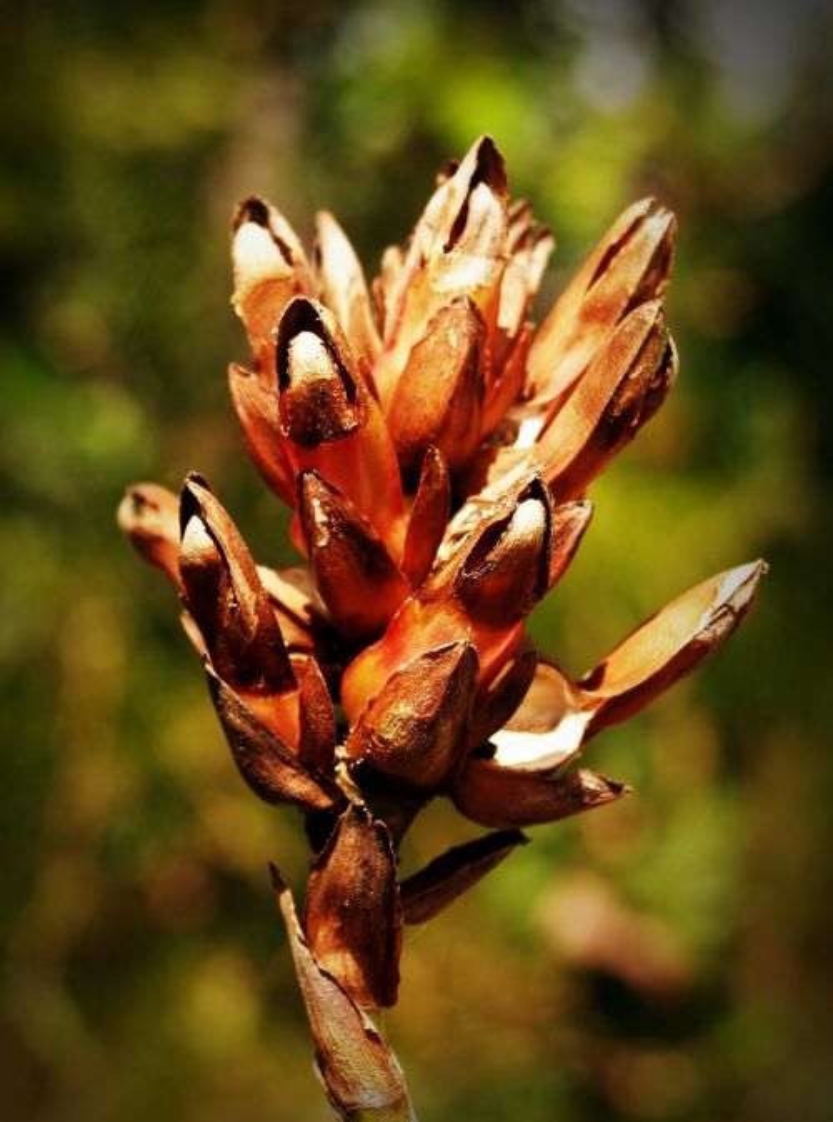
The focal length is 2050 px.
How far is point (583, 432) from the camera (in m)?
0.14
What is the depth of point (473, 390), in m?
0.14
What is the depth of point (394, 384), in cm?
14.3
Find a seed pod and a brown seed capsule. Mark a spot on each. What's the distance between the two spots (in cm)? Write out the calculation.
Seed pod: pixel (229, 597), depth ≈ 13.3 cm
Brown seed capsule: pixel (337, 419), depth ≈ 13.4 cm
Offset across the image ≈ 1.4 cm
Depth offset = 13.4 − 13.3 = 0.1 cm
Distance = √(offset across the image² + depth offset²) = √(1.4² + 0.1²) = 1.4 cm
